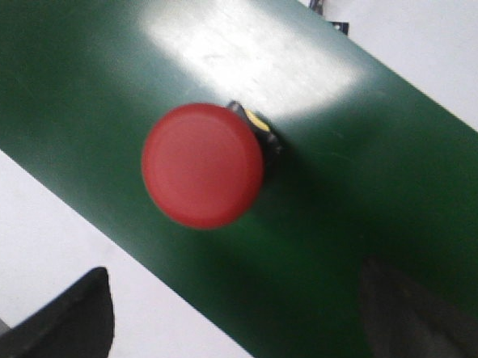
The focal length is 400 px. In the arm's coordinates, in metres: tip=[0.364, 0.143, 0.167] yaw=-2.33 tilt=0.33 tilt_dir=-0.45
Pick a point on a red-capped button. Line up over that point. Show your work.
Red-capped button: pixel (202, 157)
Spot straight below the gripper: (257, 241)
Gap right in the image ≈ -0.009 m
Gap up in the image ≈ 0.040 m
Image right, in the arm's axes = (cos(yaw), sin(yaw)) = (cos(-2.33), sin(-2.33)) = (-0.688, -0.725)
Image up, in the arm's axes = (-sin(yaw), cos(yaw)) = (0.725, -0.688)
Move = gap right × image right + gap up × image up = -0.009 × (-0.688, -0.725) + 0.040 × (0.725, -0.688) = (0.035, -0.021) m
New position = tip + move = (0.364, 0.143) + (0.035, -0.021) = (0.399, 0.122) m
Length of the move = √(0.035² + (-0.021)²) = 0.041 m
Already lined up (within 0.02 m)? 0.041 ≥ 0.02, so no
